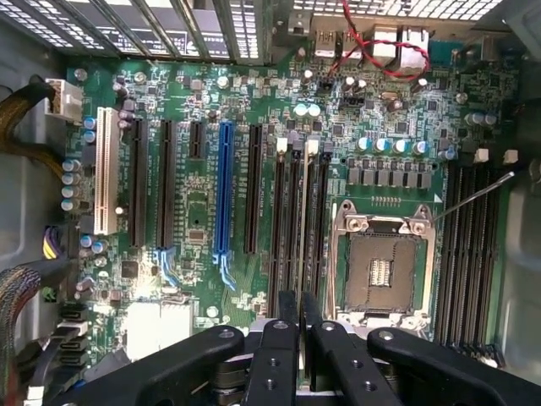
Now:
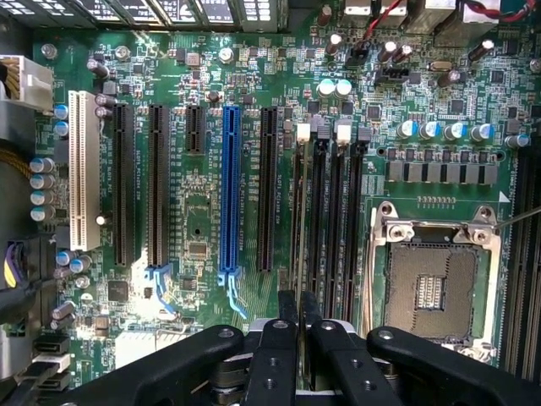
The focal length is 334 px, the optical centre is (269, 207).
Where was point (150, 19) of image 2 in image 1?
[162, 52]
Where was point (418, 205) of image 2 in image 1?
[372, 203]
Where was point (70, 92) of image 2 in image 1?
[99, 108]
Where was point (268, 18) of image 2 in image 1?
[256, 55]
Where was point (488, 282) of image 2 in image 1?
[425, 264]
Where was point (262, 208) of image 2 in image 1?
[249, 203]
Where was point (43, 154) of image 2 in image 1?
[71, 156]
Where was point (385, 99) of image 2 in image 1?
[346, 120]
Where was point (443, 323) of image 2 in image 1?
[390, 297]
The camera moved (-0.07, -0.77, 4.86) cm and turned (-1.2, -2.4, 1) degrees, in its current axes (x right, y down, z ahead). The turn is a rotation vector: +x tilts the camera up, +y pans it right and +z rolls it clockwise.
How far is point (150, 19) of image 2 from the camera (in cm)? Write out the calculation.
Match in image 1: (162, 52)
Lens distortion: small
Corrected for the turn = (162, 52) rotated by (1.2, 2.4, -1) degrees = (174, 47)
Parallax in y = 47 − 19 = 28 px
Pixels from centre = 47 − 207 = -160 px
Depth = (focal length × move down − pixels from centre × move ahead) ÷ parallax = (334 × (-0.77) − (-160) × 4.86) ÷ 28 = (-257.18 − (-777.6)) ÷ 28 = 520.42 ÷ 28 = 18.6 cm
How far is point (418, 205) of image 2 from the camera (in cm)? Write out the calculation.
Match in image 1: (372, 203)
Lens distortion: small
Corrected for the turn = (372, 203) rotated by (1.2, 2.4, -1) degrees = (387, 194)
Parallax in x = 387 − 418 = -31 px
Pixels from centre = 387 − 269 = 118 px
Depth = (focal length × move right − pixels from centre × move ahead) ÷ parallax = (334 × (-0.07) − 118 × 4.86) ÷ (-31) = (-23.38 − 573.48) ÷ (-31) = -596.86 ÷ (-31) = 19.3 cm
